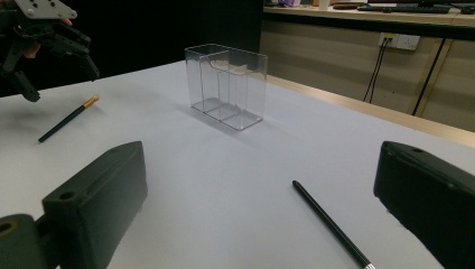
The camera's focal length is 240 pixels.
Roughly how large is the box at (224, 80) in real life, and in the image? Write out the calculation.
Actual size ≈ 12.5 cm
Endpoints: (221, 122), (227, 47)
Apparent size = √((227 - 221)² + (122 - 47)²) = 75 px
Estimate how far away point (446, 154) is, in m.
0.309
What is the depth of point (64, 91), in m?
0.507
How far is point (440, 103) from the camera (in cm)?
120.2
